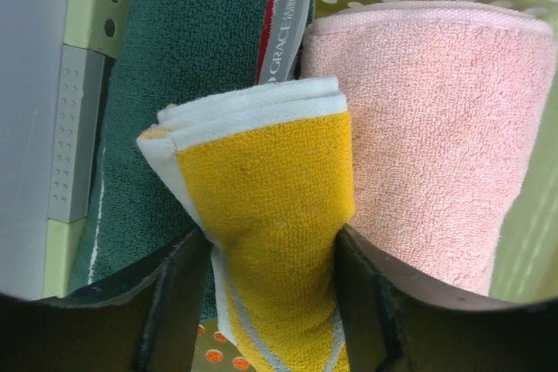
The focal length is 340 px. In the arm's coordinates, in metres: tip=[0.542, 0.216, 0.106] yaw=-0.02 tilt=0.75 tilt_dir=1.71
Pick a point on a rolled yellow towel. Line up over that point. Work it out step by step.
Rolled yellow towel: at (270, 209)
Where the gripper would land: (270, 229)
Error right in the picture ≈ 0.006 m
Error up in the picture ≈ 0.017 m
Picture right, in the arm's axes = (cos(yaw), sin(yaw)) = (cos(-0.02), sin(-0.02)) = (1.000, -0.020)
Picture up, in the arm's axes = (-sin(yaw), cos(yaw)) = (0.020, 1.000)
Move = error right × picture right + error up × picture up = 0.006 × (1.000, -0.020) + 0.017 × (0.020, 1.000) = (0.006, 0.017) m
Goal = tip + move = (0.542, 0.216) + (0.006, 0.017) = (0.548, 0.233) m
Distance to move = √(0.006² + 0.017²) = 0.018 m
Lined up already (within 0.02 m)? 0.018 < 0.02, so yes
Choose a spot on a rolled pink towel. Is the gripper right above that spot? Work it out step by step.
Rolled pink towel: at (440, 139)
Where the gripper would land: (270, 229)
Error right in the picture ≈ 0.068 m
Error up in the picture ≈ 0.039 m
Picture right, in the arm's axes = (cos(yaw), sin(yaw)) = (cos(-0.02), sin(-0.02)) = (1.000, -0.020)
Picture up, in the arm's axes = (-sin(yaw), cos(yaw)) = (0.020, 1.000)
Move = error right × picture right + error up × picture up = 0.068 × (1.000, -0.020) + 0.039 × (0.020, 1.000) = (0.069, 0.038) m
Goal = tip + move = (0.542, 0.216) + (0.069, 0.038) = (0.611, 0.254) m
Distance to move = √(0.069² + 0.038²) = 0.079 m
Lined up (within 0.02 m)? 0.079 ≥ 0.02, so no
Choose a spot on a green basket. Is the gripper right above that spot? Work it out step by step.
Green basket: at (549, 232)
Where the gripper would land: (270, 229)
Error right in the picture ≈ 0.163 m
Error up in the picture ≈ -0.016 m
Picture right, in the arm's axes = (cos(yaw), sin(yaw)) = (cos(-0.02), sin(-0.02)) = (1.000, -0.020)
Picture up, in the arm's axes = (-sin(yaw), cos(yaw)) = (0.020, 1.000)
Move = error right × picture right + error up × picture up = 0.163 × (1.000, -0.020) + (-0.016) × (0.020, 1.000) = (0.163, -0.019) m
Goal = tip + move = (0.542, 0.216) + (0.163, -0.019) = (0.705, 0.197) m
Distance to move = √(0.163² + (-0.019)²) = 0.164 m
Lined up (within 0.02 m)? 0.164 ≥ 0.02, so no
